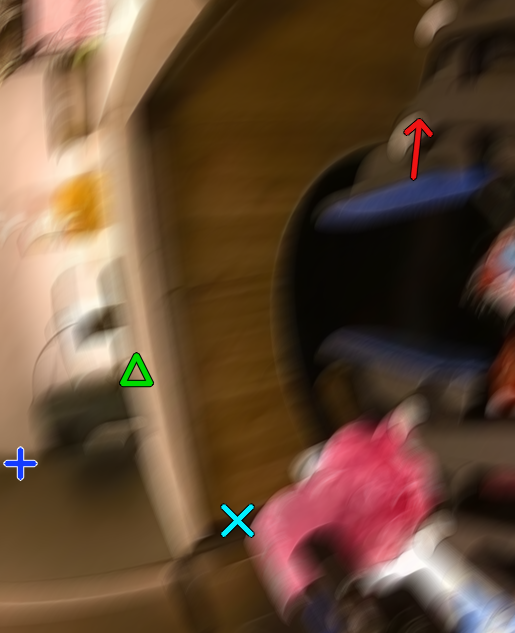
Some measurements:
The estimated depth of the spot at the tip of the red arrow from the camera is 7.2 cm.
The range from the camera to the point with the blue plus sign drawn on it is 112.5 cm.
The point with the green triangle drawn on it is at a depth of 77.0 cm.
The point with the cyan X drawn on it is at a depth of 93.3 cm.
